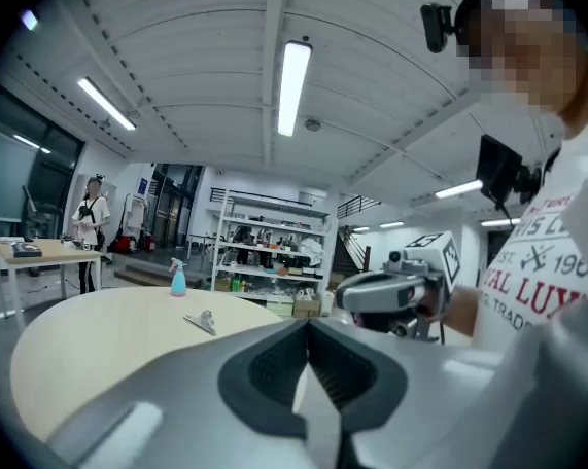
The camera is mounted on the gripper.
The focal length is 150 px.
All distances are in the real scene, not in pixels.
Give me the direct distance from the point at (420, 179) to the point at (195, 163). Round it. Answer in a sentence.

In the real scene, the point at (420, 179) and the point at (195, 163) are separated by 16ft, point to point.

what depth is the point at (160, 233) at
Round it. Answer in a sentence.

The distance from the camera to the point at (160, 233) is 14ft.

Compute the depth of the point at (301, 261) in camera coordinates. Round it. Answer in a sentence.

The point at (301, 261) appears at a camera distance of 9ft.

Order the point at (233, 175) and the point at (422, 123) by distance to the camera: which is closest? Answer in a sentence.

When the point at (233, 175) and the point at (422, 123) are compared by distance to the camera, the closer is the point at (422, 123).

